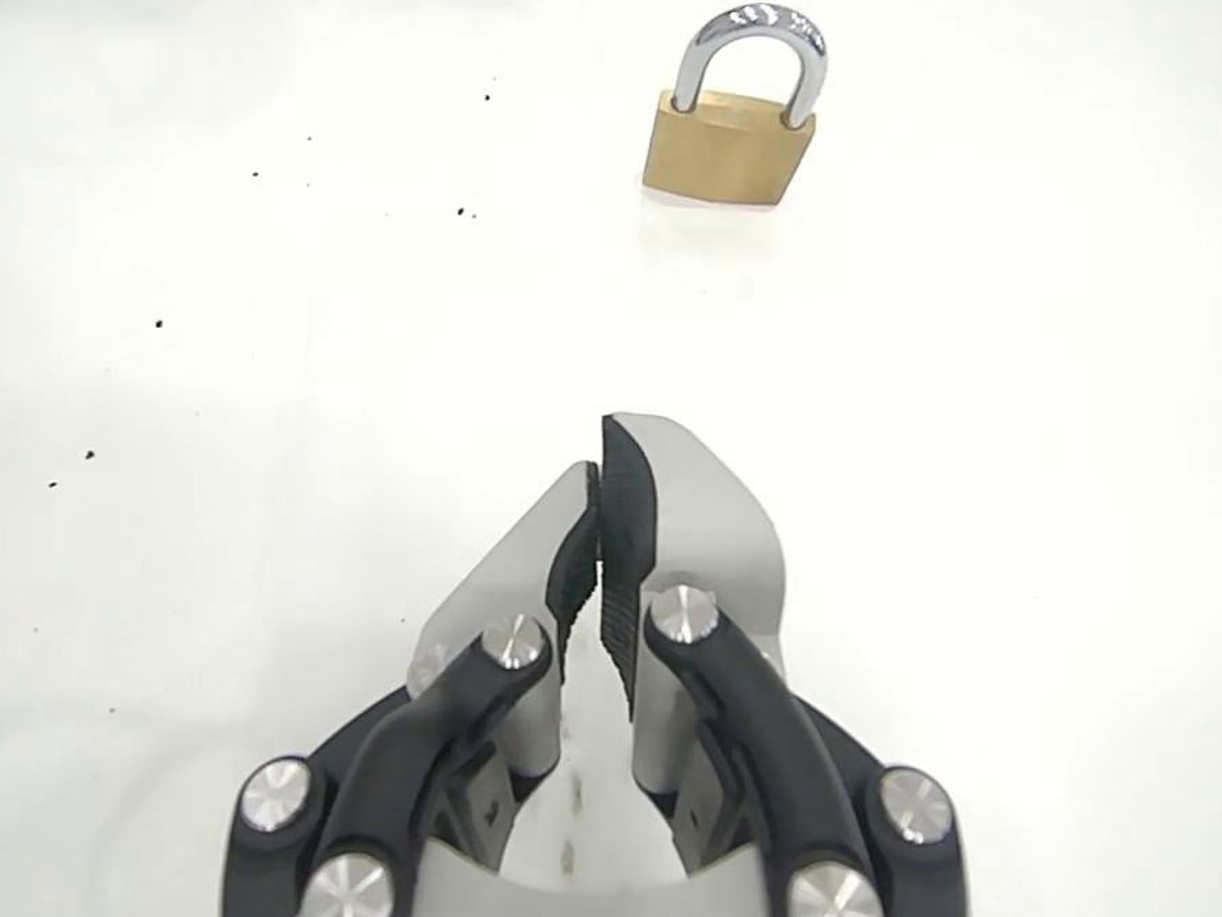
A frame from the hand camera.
A string stretched from the padlock at (716, 146) to the chromed shackle at (758, 21) would measure 3.9 cm.
The padlock is roughly 4.1 cm across.
Of the chromed shackle and the padlock, the camera is closer to the chromed shackle.
